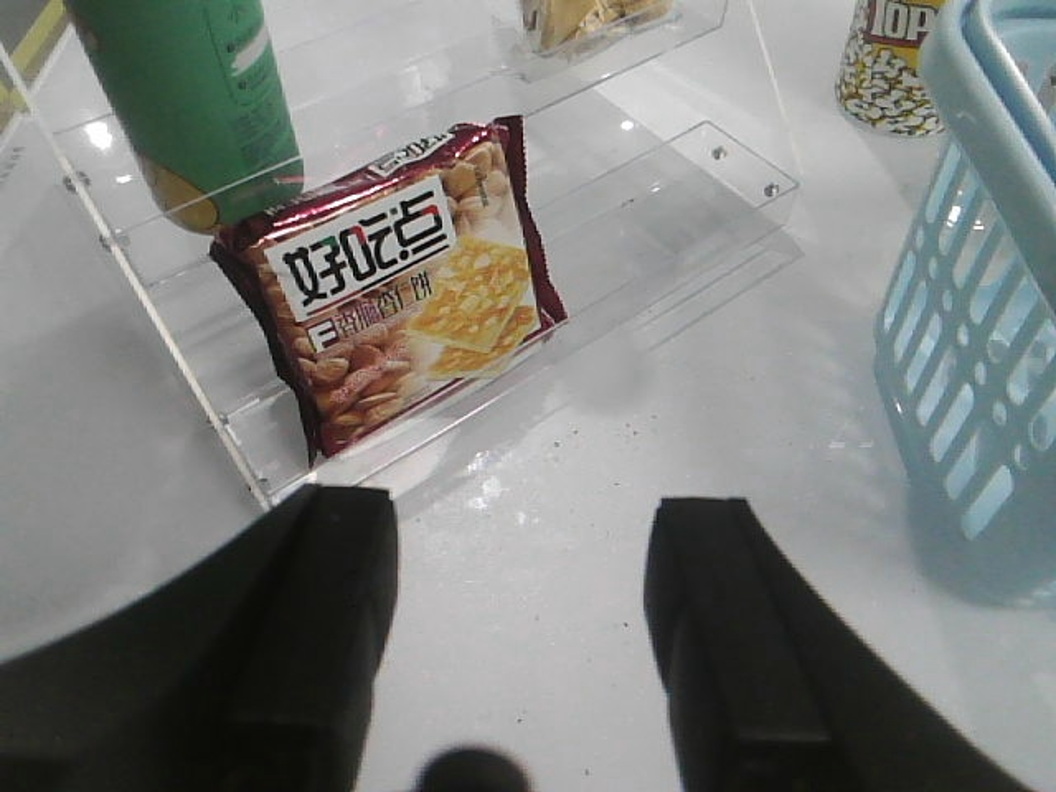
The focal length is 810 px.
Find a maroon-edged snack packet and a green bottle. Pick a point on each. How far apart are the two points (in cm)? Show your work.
Maroon-edged snack packet: at (393, 287), depth ~ 35.1 cm
Green bottle: at (185, 66), depth ~ 29.1 cm
Gap in the image plane ~ 9.7 cm
Depth gap = 35.1 - 29.1 = 6.0 cm
Straight-line distance = sqrt(gap in the image plane**2 + depth gap**2) = sqrt(9.7**2 + 6.0**2) = 11.4 cm
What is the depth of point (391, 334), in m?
0.361
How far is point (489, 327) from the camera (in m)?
0.395
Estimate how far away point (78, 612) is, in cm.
35.1
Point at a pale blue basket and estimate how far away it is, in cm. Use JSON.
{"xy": [966, 325], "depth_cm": 33.1}
